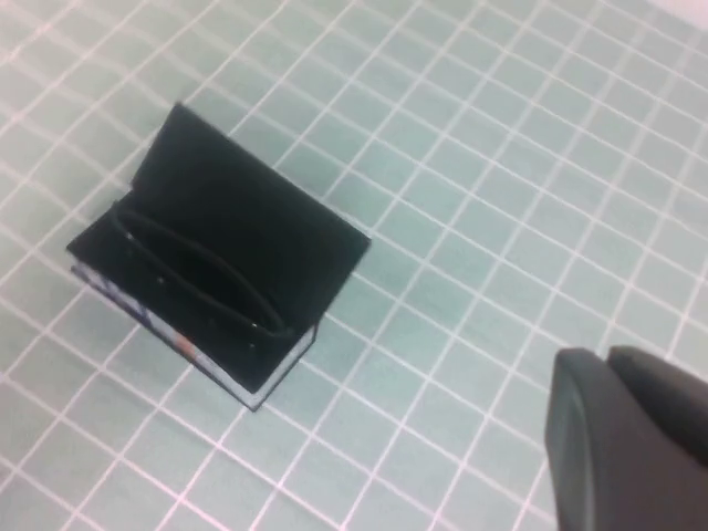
From where this photo was taken, how far away is the case at [260, 227]? Round it. Reply in plain English. From the look of it, the case at [260, 227] is 44 centimeters from the camera.
Please report the distance between the lens and the spot at pixel [417, 23]. Round it. Reply in plain English. The depth at the spot at pixel [417, 23] is 63 centimeters.
What depth would a depth sensor at the camera report for the spot at pixel [185, 270]? Round it. Reply in plain English. The range from the camera to the spot at pixel [185, 270] is 44 centimeters.
Tell me how much more distant the spot at pixel [578, 262] is than the spot at pixel [149, 260]. Round it. Reply in plain English. Relative to the spot at pixel [149, 260], the spot at pixel [578, 262] is further back by 9 centimeters.
Which is the far one, the spot at pixel [208, 358] or the spot at pixel [602, 495]? Reply in plain English. Of the spot at pixel [208, 358] and the spot at pixel [602, 495], the more remote from the camera is the spot at pixel [208, 358].
How far is the spot at pixel [24, 370] from me, looking through this camera? Round it. Reply in plain English. The distance between the lens and the spot at pixel [24, 370] is 44 centimeters.
Measure the spot at pixel [24, 370] to the case at [260, 227], straight line. Round it. Reply in plain English. From the spot at pixel [24, 370] to the case at [260, 227] it is 18 centimeters.
